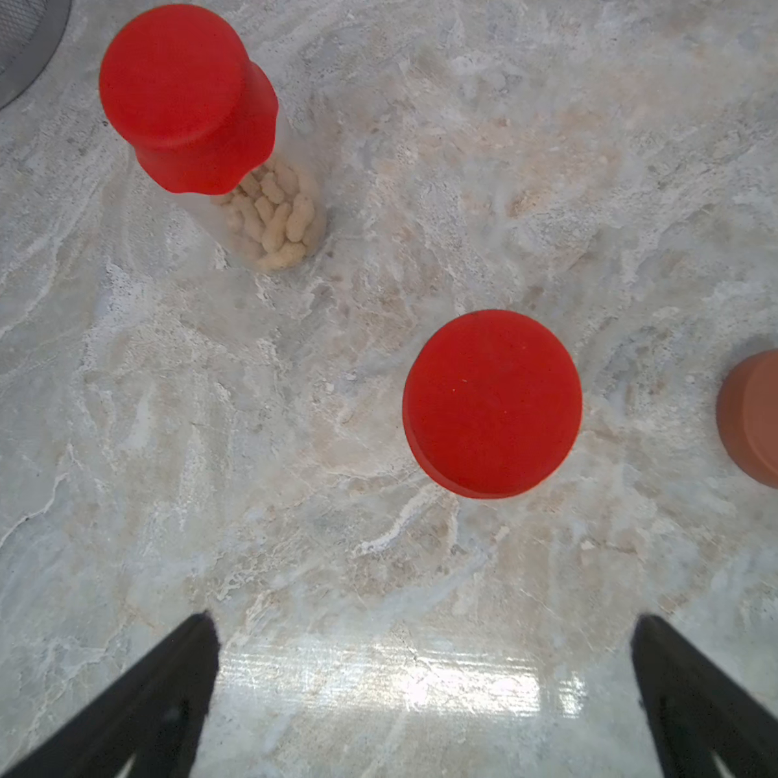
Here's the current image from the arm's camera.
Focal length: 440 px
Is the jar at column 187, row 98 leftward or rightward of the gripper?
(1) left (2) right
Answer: (1) left
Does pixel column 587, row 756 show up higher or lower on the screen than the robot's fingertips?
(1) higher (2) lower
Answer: (2) lower
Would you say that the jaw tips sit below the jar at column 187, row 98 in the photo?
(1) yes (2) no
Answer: (1) yes
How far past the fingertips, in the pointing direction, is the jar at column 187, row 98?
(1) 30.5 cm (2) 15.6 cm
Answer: (2) 15.6 cm
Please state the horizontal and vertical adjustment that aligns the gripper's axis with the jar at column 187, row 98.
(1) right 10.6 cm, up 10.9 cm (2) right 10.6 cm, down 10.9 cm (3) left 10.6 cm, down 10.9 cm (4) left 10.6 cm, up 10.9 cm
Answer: (4) left 10.6 cm, up 10.9 cm
